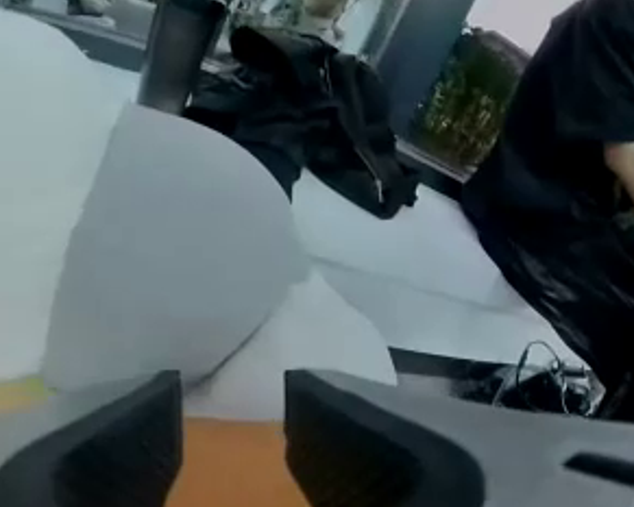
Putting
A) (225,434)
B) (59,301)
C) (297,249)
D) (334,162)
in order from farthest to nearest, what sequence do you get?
(334,162), (297,249), (59,301), (225,434)

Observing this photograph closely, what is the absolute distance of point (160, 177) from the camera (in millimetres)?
273

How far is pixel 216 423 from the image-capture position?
8.61 inches

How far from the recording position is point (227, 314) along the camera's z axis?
1.034 feet

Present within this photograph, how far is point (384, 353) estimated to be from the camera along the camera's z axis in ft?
1.274

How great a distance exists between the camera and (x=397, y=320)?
70.5cm

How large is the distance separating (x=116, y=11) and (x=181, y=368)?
944 millimetres

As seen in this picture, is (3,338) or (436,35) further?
(436,35)

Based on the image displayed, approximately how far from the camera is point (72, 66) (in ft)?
0.737

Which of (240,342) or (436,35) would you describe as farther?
(436,35)

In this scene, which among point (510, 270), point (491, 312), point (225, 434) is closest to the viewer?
point (225, 434)

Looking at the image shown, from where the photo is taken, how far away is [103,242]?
0.253m

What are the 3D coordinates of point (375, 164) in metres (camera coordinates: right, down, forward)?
(0.102, -0.149, 0.551)

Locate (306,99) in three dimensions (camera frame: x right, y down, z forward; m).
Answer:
(-0.010, -0.231, 0.463)

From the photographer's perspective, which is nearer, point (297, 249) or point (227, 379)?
point (227, 379)

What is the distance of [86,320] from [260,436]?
0.189 metres

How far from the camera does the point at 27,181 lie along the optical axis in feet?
0.662

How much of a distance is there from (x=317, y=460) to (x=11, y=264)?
0.944 feet

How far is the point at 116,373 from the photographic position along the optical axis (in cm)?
27.1

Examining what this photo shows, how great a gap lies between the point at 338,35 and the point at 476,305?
691mm

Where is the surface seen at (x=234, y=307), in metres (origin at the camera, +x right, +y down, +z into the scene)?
(-0.080, 0.055, 0.319)

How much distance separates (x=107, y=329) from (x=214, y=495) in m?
0.176

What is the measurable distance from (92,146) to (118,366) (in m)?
0.213
